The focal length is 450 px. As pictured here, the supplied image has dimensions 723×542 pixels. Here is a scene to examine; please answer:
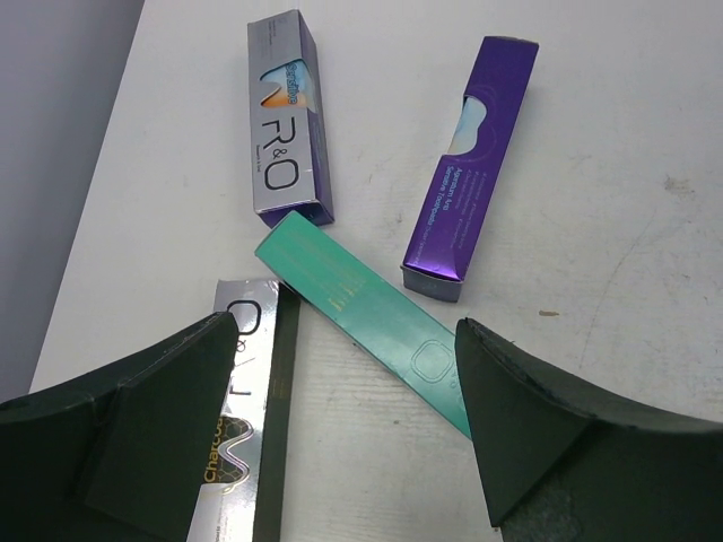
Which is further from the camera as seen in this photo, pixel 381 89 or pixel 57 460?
pixel 381 89

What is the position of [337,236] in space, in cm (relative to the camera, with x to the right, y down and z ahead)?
(-1.7, -3.0, 34.2)

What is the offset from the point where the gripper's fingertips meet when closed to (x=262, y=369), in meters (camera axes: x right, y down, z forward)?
(-0.055, 0.041, 0.126)

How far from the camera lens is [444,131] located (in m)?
0.354

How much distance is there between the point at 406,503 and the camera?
273 millimetres

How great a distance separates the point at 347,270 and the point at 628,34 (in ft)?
0.990

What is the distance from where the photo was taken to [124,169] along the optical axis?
1.331 ft

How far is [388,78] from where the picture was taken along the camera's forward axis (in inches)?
15.04

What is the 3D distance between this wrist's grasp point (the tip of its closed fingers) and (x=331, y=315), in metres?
0.124

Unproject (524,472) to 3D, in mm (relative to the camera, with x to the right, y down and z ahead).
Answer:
(33, 39, 87)

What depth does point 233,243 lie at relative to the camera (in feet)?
1.173

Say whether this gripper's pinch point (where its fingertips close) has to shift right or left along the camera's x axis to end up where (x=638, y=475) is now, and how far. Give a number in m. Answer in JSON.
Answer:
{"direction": "right", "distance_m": 0.039}

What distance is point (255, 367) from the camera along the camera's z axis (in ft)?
0.908

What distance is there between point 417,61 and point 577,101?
13.5 cm

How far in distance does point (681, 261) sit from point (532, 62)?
0.167m

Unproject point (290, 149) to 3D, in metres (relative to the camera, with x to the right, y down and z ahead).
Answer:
(-0.050, -0.093, 0.327)

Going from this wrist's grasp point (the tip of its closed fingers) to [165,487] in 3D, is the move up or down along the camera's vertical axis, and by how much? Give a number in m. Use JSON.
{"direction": "down", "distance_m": 0.030}

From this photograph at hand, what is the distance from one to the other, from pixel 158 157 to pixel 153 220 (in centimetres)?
6.5

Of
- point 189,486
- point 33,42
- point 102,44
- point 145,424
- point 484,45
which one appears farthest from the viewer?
point 102,44

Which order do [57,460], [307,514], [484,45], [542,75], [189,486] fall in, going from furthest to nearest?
1. [542,75]
2. [484,45]
3. [307,514]
4. [189,486]
5. [57,460]

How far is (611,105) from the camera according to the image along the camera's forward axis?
335 mm

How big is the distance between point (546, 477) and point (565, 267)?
0.828 feet

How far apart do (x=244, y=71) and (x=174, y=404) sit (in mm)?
392

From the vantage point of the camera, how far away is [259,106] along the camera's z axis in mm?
346

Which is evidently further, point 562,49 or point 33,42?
point 33,42

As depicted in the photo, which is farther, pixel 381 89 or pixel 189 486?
pixel 381 89

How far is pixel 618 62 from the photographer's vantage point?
345 mm
